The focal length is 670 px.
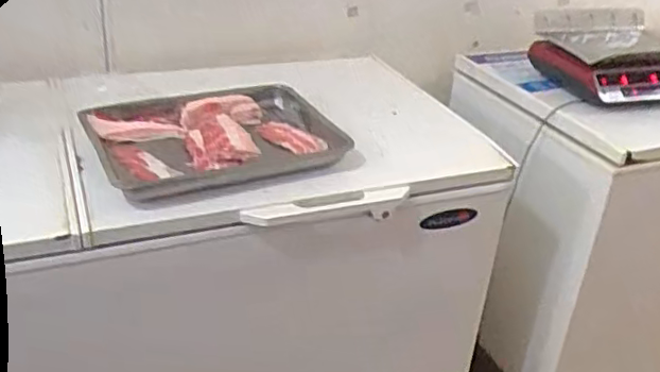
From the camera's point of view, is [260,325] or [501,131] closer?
[260,325]

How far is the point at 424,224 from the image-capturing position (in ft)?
4.236

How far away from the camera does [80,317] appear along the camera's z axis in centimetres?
117.8

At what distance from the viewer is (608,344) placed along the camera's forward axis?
1860 mm

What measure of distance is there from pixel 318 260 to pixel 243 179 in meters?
0.255

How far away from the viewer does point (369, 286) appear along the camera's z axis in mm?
1367

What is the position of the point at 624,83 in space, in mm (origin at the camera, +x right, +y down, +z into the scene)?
(690, -240, 1564)

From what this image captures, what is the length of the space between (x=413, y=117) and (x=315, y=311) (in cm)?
48.8

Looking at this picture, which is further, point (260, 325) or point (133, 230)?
point (260, 325)

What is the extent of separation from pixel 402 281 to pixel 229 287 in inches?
14.48

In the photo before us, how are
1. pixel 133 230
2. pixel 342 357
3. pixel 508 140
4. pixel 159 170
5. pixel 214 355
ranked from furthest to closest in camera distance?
pixel 508 140 → pixel 342 357 → pixel 214 355 → pixel 159 170 → pixel 133 230

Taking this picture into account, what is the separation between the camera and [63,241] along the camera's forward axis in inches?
39.64

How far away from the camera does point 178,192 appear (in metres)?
1.087

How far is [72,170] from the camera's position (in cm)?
116.6

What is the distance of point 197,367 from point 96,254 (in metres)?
0.378

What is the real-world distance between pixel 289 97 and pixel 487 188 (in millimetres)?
457

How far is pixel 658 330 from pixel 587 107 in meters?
0.741

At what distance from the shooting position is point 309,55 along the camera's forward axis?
167.5 cm

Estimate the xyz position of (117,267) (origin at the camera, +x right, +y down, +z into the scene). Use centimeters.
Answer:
(-34.8, 13.3, 109.1)

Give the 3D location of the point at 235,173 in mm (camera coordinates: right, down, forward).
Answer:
(-163, -21, 1142)

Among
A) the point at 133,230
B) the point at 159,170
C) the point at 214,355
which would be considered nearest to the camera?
the point at 133,230

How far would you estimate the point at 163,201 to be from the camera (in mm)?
1076

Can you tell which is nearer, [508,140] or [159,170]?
[159,170]
